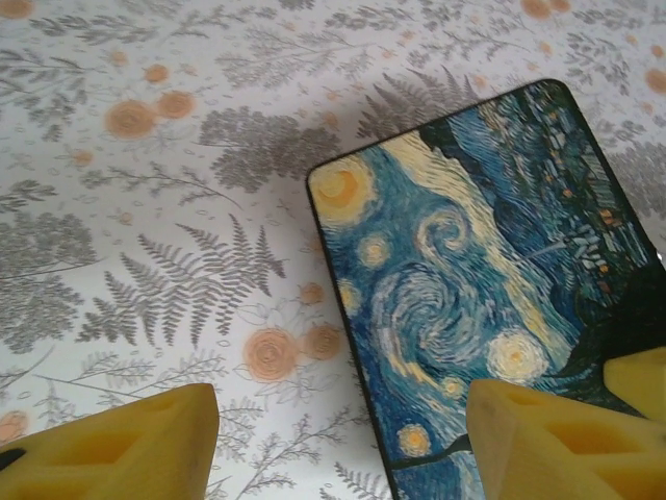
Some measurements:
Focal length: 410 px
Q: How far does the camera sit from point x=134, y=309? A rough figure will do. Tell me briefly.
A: The camera's distance to point x=134, y=309 comes out to 304mm.
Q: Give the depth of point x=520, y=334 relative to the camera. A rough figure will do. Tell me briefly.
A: From the lens, point x=520, y=334 is about 228mm away.
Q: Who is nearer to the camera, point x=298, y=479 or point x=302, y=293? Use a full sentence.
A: Between point x=298, y=479 and point x=302, y=293, the one closer to the camera is point x=298, y=479.
